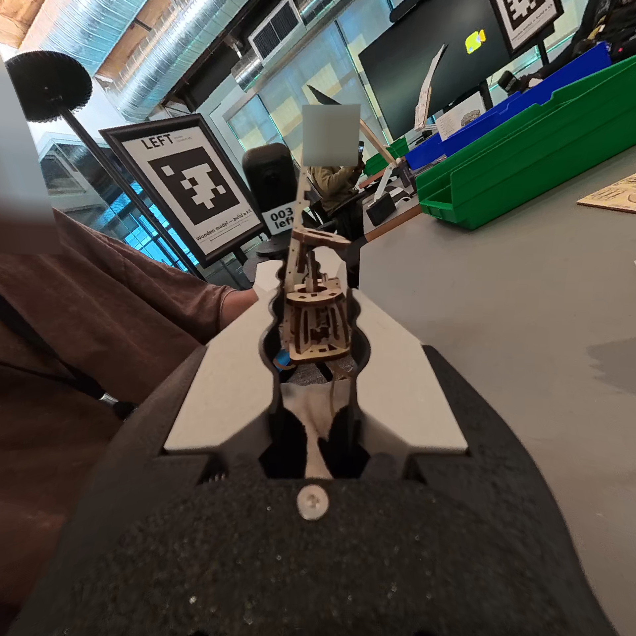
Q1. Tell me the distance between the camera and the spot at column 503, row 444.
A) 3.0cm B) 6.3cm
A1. B

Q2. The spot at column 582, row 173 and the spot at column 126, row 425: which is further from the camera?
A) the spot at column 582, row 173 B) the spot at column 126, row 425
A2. A

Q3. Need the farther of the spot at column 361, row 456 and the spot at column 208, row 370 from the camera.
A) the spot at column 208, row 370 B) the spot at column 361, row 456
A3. B

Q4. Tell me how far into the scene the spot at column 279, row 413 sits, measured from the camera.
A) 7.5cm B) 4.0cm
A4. A

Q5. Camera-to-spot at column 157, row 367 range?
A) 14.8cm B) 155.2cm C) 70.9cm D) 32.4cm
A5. D

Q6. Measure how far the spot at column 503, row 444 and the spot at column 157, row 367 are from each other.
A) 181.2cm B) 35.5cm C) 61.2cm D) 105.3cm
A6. B

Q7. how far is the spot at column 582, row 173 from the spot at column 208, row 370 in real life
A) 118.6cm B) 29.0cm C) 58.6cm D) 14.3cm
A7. C

